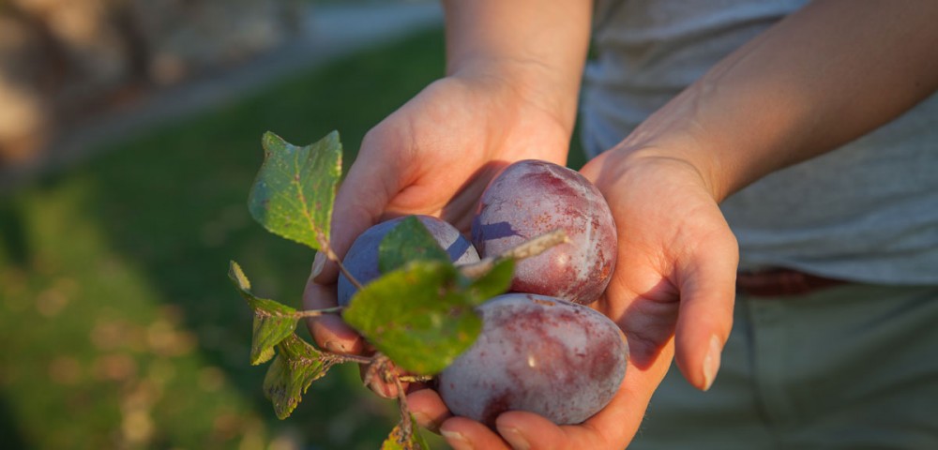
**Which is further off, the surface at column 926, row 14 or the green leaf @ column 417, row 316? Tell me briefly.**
I think the surface at column 926, row 14.

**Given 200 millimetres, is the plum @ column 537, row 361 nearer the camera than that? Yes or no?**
no

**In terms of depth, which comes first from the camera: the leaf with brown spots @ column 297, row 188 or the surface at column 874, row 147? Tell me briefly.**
The closer one is the leaf with brown spots @ column 297, row 188.

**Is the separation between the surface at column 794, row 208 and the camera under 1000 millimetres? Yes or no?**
yes

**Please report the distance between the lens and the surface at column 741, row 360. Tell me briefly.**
About 524 millimetres from the camera.

